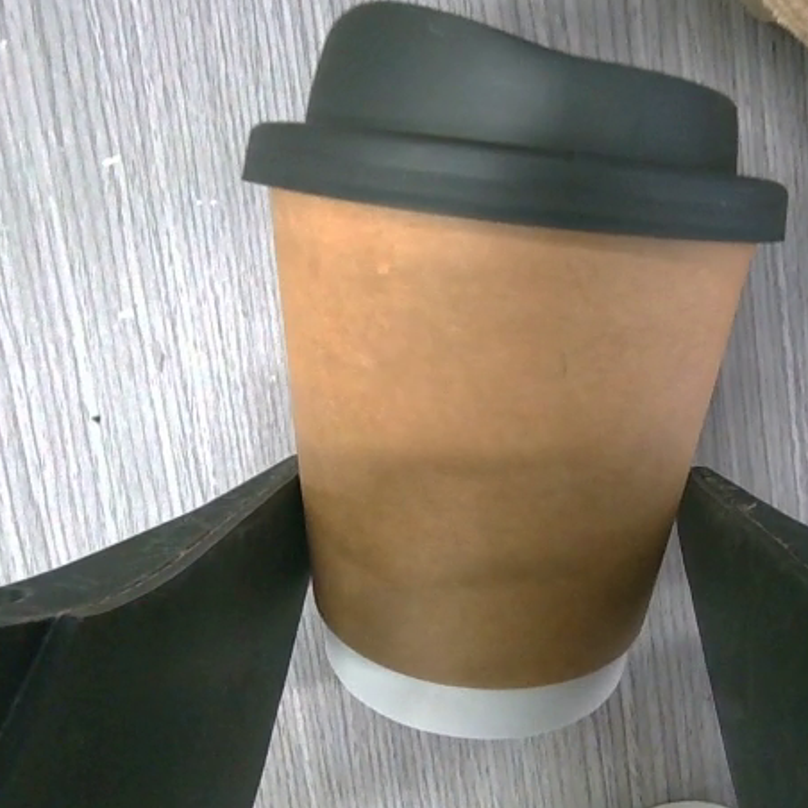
In reality, the takeout coffee cup is 6.7 cm wide.
